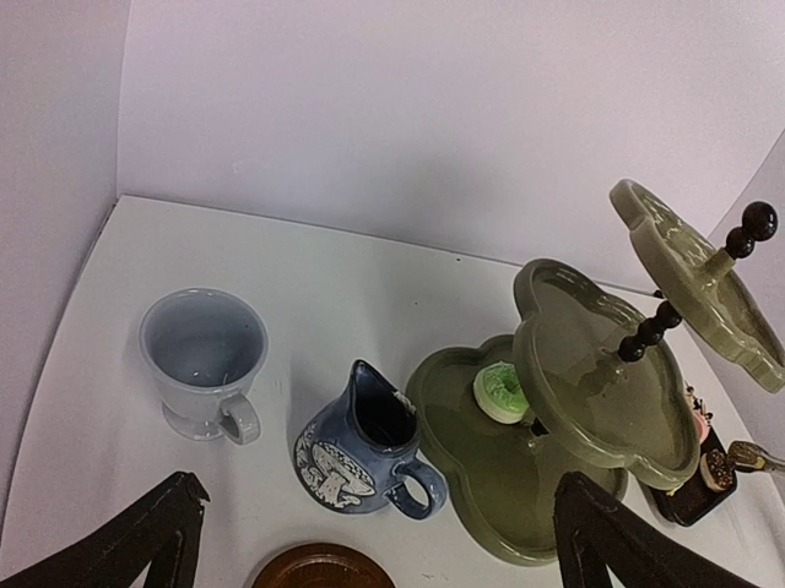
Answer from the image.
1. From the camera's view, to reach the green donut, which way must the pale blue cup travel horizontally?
Right.
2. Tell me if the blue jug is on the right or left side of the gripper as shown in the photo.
Left.
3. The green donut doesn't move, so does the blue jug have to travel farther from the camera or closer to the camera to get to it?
Farther.
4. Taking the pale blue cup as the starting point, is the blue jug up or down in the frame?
Down.
